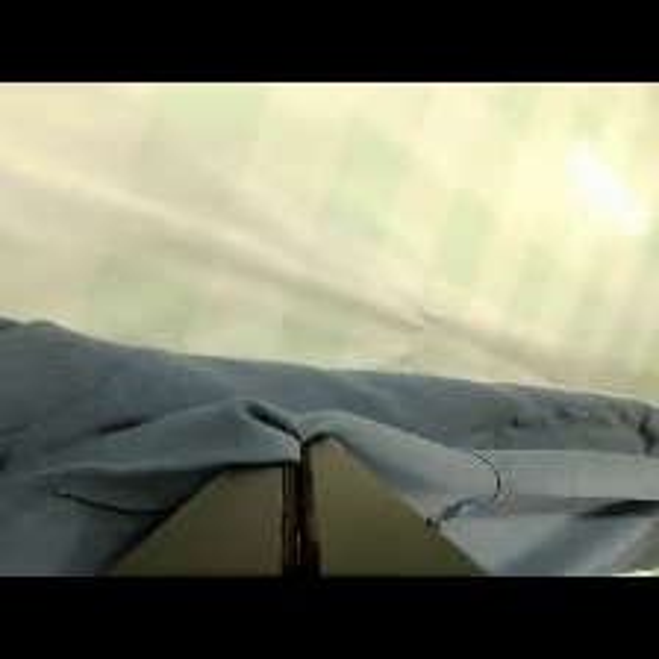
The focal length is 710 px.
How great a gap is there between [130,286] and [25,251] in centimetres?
3.4

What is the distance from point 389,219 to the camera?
0.288m

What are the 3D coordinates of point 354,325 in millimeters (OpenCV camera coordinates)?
(19, -6, 289)

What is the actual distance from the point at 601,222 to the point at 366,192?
0.216 metres

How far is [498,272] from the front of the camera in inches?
14.05

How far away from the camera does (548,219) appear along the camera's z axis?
1.242 ft

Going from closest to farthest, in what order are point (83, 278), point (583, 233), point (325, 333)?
1. point (83, 278)
2. point (325, 333)
3. point (583, 233)

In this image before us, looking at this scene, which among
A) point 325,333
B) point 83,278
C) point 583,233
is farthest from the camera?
point 583,233

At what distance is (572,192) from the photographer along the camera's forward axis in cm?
38.9

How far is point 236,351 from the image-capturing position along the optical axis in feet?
0.816

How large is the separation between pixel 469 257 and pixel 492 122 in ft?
0.203

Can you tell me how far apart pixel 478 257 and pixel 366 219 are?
8.6 cm

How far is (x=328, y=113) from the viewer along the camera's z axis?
0.250m

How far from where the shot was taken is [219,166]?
0.735 ft

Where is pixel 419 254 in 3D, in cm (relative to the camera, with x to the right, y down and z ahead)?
(4.9, -3.8, 30.8)

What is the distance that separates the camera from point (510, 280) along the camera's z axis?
36.8 centimetres

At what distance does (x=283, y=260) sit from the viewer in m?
0.253

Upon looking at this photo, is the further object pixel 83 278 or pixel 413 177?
pixel 413 177

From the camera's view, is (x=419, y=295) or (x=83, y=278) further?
(x=419, y=295)

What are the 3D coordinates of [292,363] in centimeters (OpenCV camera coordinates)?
(-0.6, 0.9, 27.0)

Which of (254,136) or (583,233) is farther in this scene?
(583,233)

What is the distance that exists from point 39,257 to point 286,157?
9.2 centimetres

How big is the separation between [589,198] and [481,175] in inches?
4.58
